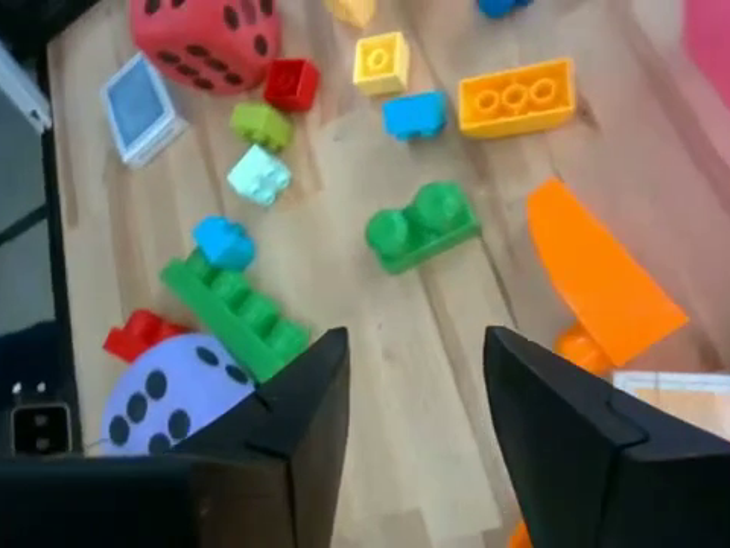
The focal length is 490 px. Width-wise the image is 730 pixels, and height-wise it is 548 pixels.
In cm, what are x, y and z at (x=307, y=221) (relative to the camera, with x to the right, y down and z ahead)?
(-4.0, -3.8, 35.6)

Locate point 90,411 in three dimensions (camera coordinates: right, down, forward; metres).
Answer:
(-0.228, 0.114, 0.415)

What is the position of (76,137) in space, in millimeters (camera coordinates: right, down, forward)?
(-287, -136, 500)

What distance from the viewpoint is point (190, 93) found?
17.26 inches

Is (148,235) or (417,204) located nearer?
(417,204)

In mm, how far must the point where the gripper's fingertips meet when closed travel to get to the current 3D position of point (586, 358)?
160

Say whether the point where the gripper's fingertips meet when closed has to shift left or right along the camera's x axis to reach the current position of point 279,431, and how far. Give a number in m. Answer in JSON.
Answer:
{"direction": "left", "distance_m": 0.025}

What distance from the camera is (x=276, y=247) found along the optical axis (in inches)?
14.36

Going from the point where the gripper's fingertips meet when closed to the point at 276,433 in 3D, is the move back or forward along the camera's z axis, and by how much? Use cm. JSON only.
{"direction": "back", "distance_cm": 4.5}

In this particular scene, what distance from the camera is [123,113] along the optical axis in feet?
1.455

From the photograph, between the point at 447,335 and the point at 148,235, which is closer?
the point at 447,335

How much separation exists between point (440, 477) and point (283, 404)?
238 millimetres

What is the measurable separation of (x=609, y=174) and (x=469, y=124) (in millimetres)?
85

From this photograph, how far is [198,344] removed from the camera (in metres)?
0.307

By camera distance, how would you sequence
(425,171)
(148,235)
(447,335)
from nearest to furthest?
(447,335)
(425,171)
(148,235)

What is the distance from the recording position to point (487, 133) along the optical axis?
0.294m

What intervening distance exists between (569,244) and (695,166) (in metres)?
0.084

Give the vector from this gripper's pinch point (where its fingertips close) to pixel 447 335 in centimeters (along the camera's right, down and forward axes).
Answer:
(3.6, 1.8, 18.7)

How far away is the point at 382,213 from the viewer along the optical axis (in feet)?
0.944

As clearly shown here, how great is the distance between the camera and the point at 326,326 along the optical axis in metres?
0.333

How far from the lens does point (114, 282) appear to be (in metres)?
0.433

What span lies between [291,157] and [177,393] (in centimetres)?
18.8

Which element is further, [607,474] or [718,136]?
[718,136]

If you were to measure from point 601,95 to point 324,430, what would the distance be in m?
0.280

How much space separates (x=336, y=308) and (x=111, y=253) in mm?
236

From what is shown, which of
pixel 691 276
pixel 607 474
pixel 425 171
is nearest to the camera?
pixel 607 474

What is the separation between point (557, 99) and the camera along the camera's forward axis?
0.274m
